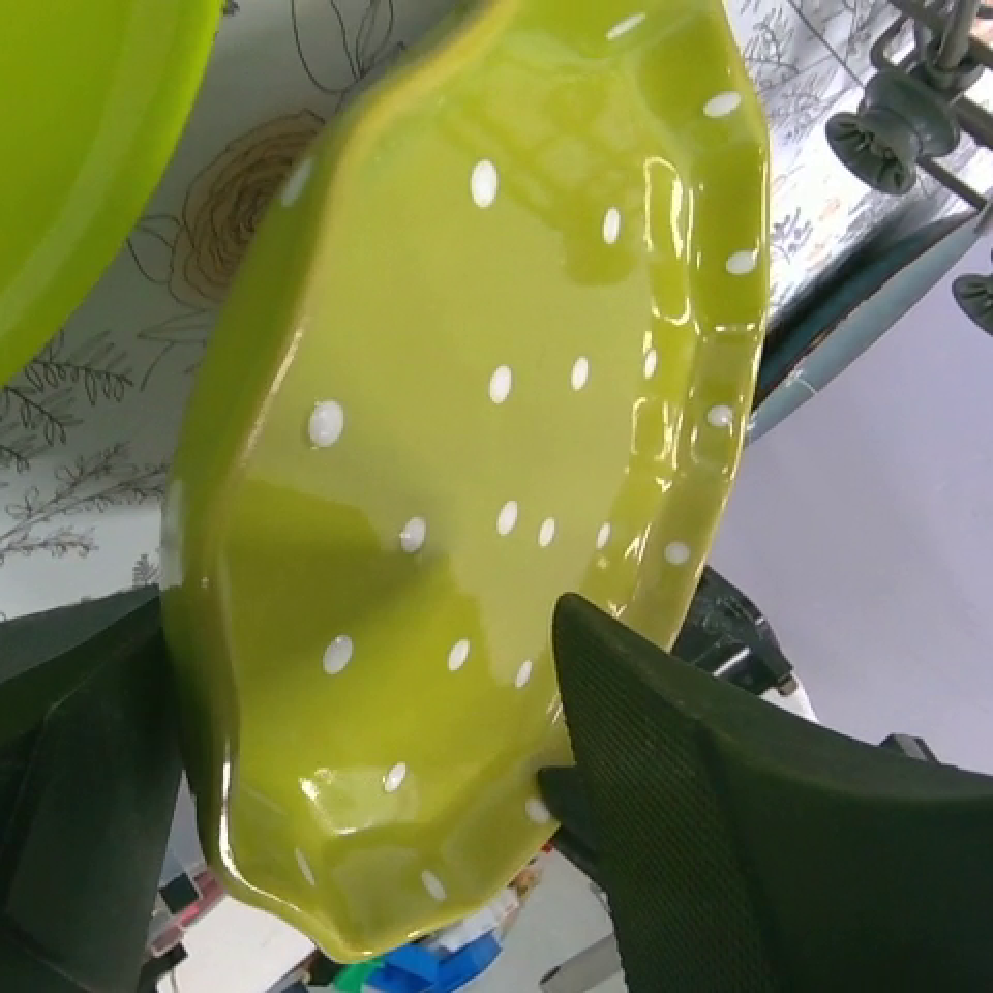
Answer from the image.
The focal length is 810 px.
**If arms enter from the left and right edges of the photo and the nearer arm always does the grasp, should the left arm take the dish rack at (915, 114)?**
No

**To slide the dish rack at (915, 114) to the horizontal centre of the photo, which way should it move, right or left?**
Left

